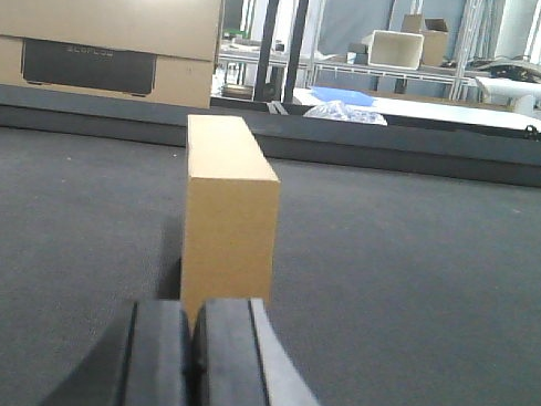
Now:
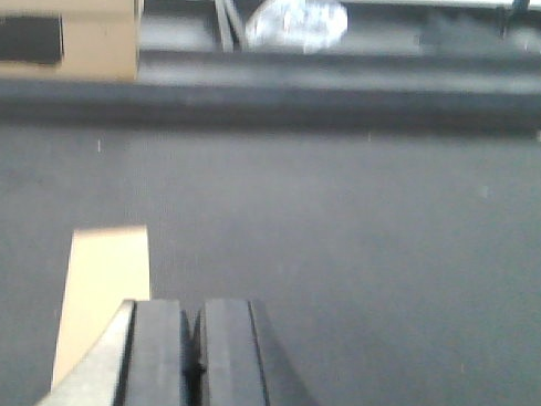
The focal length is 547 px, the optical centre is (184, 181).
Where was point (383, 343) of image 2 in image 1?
[429, 278]
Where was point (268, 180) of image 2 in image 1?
[315, 186]
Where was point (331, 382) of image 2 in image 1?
[382, 292]
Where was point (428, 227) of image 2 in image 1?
[467, 224]
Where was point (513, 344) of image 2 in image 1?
out of view
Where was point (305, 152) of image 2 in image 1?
[349, 175]
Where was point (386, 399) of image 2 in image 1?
[435, 306]
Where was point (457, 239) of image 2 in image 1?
[495, 232]
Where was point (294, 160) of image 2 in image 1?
[339, 178]
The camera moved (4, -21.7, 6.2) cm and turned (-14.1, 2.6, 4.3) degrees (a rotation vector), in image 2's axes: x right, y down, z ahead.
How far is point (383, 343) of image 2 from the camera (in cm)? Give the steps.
In image 1: (429, 278)
Lens distortion: small
With the camera's turn undone = (429, 278) rotated by (14.1, -2.6, -4.3) degrees = (399, 125)
Disparity in y = 125 − 343 = -218 px
Pixels from centre = 125 − 181 = -56 px
Depth = (focal length × move down − pixels from centre × move ahead) ÷ disparity = (547 × (-21.7) − (-56) × 6.2) ÷ (-218) = (-11869.9 − (-347.2)) ÷ (-218) = -11522.7 ÷ (-218) = 52.9 cm
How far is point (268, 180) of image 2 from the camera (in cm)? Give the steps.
In image 1: (315, 186)
Lens distortion: small
With the camera's turn undone = (315, 186) rotated by (14.1, -2.6, -4.3) degrees = (287, 40)
Disparity in y = 40 − 180 = -140 px
Pixels from centre = 40 − 181 = -141 px
Depth = (focal length × move down − pixels from centre × move ahead) ÷ disparity = (547 × (-21.7) − (-141) × 6.2) ÷ (-140) = (-11869.9 − (-874.2)) ÷ (-140) = -10995.7 ÷ (-140) = 78.5 cm
